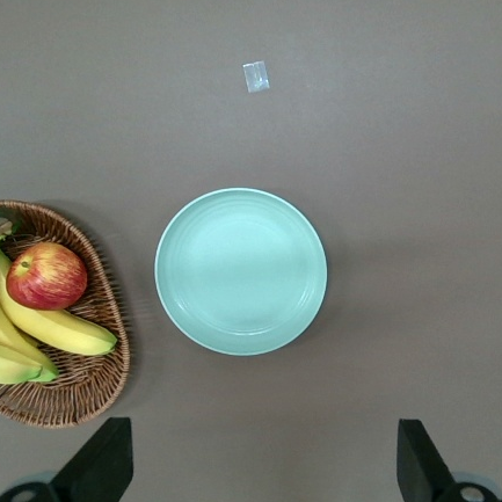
[request] which way does the wicker basket at pixel <88, 384> move in the image to get to the pale mint plate at pixel <240, 264>, up or down?
[reply] Up
[request] If the gripper fingers can only open to 80 millimetres, is the pale mint plate at pixel <240, 264> narrow enough to fit between them? Return a boolean.
[reply] False
[request] To bring the wicker basket at pixel <88, 384> to the pale mint plate at pixel <240, 264>, is the motion to the right or to the left in the image?
[reply] Right
